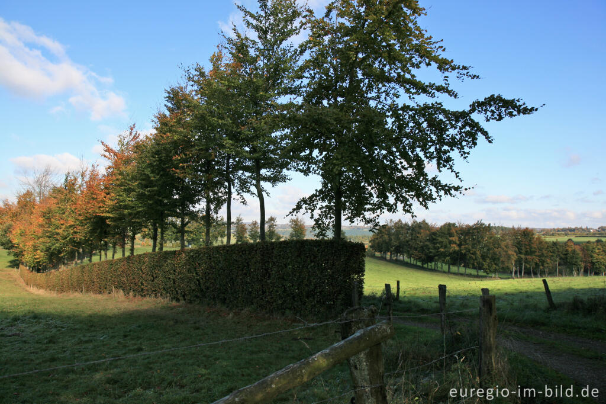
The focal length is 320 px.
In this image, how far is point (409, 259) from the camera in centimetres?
7269

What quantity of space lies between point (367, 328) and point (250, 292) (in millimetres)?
12944

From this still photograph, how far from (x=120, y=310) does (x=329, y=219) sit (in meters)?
12.2

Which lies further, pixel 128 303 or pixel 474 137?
pixel 128 303

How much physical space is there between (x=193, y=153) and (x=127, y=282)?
1200cm

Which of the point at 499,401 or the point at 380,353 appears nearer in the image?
the point at 380,353

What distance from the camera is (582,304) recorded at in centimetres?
1228

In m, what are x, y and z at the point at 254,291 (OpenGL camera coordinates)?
(-2.21, -4.06, -14.64)

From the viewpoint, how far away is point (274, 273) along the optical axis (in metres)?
13.8

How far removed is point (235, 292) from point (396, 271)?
44.3 meters

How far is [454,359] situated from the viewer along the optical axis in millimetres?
5387

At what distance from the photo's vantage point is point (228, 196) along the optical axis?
21.4 m

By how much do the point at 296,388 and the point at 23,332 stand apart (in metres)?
11.3

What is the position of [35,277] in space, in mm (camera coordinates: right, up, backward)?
(-32299, -9121, -39125)

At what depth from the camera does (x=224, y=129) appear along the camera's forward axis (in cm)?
1795

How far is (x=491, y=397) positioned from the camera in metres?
3.91

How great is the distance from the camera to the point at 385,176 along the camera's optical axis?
37.1 ft

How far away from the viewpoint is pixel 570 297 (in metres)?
18.9

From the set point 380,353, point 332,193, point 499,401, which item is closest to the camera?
point 380,353

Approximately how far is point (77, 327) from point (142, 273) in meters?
11.3

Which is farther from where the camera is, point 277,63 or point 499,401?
point 277,63

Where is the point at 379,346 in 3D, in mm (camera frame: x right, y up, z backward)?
(685, -1304, -2916)

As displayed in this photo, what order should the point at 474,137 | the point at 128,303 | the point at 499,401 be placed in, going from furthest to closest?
the point at 128,303, the point at 474,137, the point at 499,401
